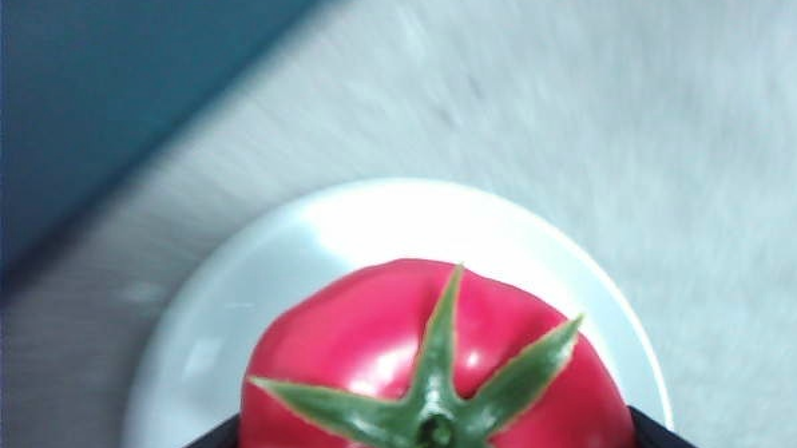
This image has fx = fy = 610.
If the image were cropped to keep only x < width / 2, would the part of the plate near (215, 308) be cut out? -> no
To slide the plate near (215, 308) away from the centre of the photo, which side of it should you push on, left or right? -> right
